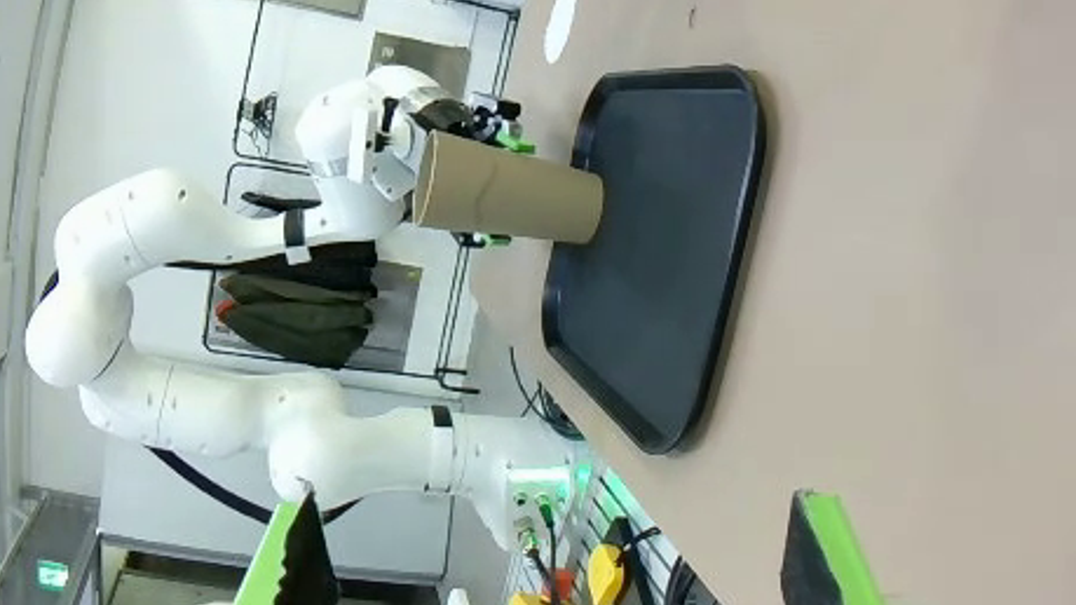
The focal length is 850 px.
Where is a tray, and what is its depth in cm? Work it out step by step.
Position in the image: (638, 298)
Endpoints: (613, 418), (686, 71)
Apparent size = sqrt((686 - 613)**2 + (418 - 71)**2) = 355 px
True size ~ 26.5 cm
Depth = focal length * true size / apparent size = 850 * 26.5 / 355 = 63.5 cm
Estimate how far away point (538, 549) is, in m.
1.034
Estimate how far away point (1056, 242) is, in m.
0.282
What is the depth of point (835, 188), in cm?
43.0
